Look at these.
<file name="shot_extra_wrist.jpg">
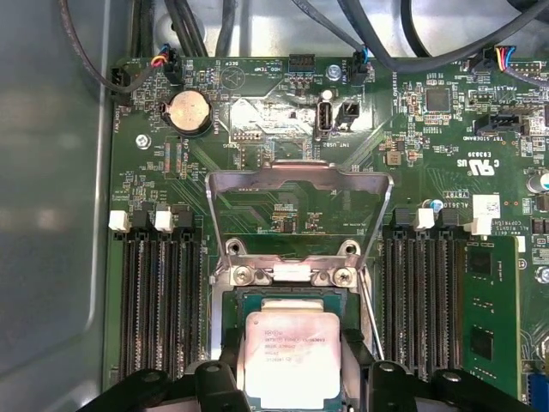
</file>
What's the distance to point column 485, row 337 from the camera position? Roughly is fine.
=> About 0.14 meters.
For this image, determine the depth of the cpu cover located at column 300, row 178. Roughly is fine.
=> About 0.11 meters.
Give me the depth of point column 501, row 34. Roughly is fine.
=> About 0.16 meters.
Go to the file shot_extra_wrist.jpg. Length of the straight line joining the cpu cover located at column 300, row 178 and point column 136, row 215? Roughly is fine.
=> About 0.08 meters.
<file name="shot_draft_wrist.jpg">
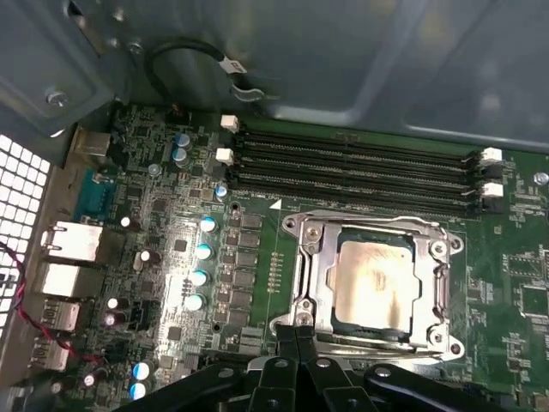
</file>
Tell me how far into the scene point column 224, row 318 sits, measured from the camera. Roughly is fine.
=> About 0.18 meters.
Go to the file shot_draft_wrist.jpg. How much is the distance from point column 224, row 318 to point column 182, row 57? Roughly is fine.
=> About 0.13 meters.
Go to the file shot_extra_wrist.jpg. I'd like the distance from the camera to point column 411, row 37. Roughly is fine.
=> About 0.17 meters.
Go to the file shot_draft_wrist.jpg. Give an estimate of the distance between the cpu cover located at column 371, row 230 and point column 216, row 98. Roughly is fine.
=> About 0.11 meters.
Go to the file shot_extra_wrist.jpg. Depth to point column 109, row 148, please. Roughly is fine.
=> About 0.17 meters.
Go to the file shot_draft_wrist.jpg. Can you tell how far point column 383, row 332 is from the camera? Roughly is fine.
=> About 0.18 meters.
